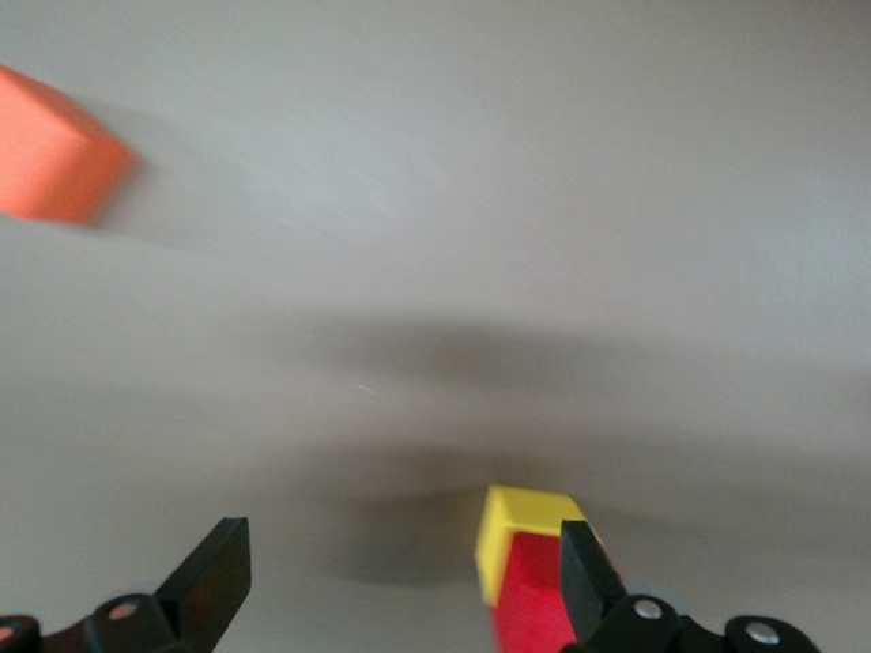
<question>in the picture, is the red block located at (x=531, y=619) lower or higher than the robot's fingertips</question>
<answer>The red block located at (x=531, y=619) is lower in the picture.</answer>
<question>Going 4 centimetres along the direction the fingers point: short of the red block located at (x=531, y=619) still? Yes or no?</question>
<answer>yes</answer>
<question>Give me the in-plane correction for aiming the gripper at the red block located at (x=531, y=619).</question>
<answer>5.1 centimetres right and 7.2 centimetres down should do it.</answer>
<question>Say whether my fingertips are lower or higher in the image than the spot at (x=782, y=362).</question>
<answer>In the image, the fingertips appear lower than the spot at (x=782, y=362).</answer>
